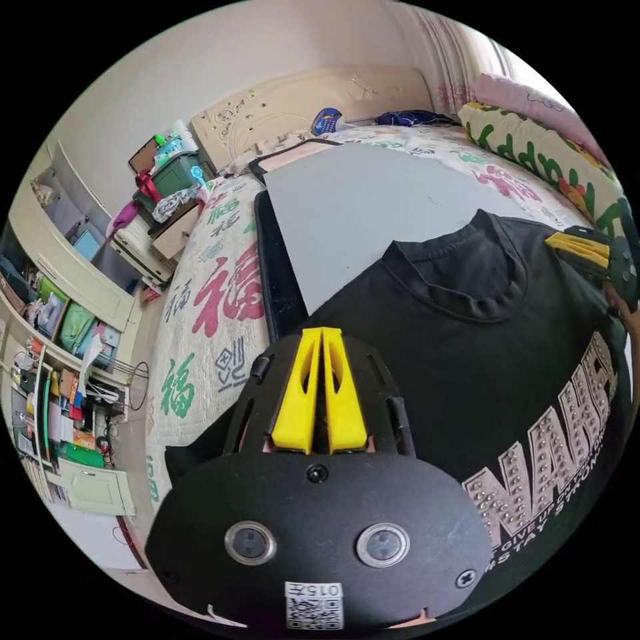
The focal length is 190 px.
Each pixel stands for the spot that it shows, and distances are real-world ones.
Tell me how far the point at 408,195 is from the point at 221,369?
55.1 cm

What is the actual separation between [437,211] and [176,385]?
656 millimetres

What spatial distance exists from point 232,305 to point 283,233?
0.684 feet

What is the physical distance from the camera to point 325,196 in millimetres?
448

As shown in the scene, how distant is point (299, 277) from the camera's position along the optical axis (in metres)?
0.324

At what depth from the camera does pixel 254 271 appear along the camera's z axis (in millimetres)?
381

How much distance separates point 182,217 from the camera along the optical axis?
1026 mm

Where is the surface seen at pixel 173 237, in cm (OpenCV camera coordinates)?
(-119.6, -70.9, 111.4)

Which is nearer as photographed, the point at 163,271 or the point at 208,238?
the point at 208,238

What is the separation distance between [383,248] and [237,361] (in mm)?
313

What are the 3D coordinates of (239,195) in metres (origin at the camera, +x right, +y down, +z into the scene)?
(-0.411, -0.647, 0.744)

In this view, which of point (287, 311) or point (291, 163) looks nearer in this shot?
point (287, 311)

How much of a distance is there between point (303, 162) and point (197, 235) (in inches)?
23.87

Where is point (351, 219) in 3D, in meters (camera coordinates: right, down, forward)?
(0.061, -0.229, 0.364)

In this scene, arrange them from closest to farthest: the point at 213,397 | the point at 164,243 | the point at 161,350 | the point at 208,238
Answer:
the point at 213,397
the point at 161,350
the point at 208,238
the point at 164,243

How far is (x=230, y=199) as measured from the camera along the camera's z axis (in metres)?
0.765

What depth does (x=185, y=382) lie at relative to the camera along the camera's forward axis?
0.301m

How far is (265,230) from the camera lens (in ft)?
1.475

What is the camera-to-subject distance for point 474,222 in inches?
10.64

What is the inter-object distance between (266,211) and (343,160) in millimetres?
416

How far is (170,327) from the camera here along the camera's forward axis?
402mm

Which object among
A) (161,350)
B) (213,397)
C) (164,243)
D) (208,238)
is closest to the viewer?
(213,397)

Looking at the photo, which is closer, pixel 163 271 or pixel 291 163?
pixel 291 163
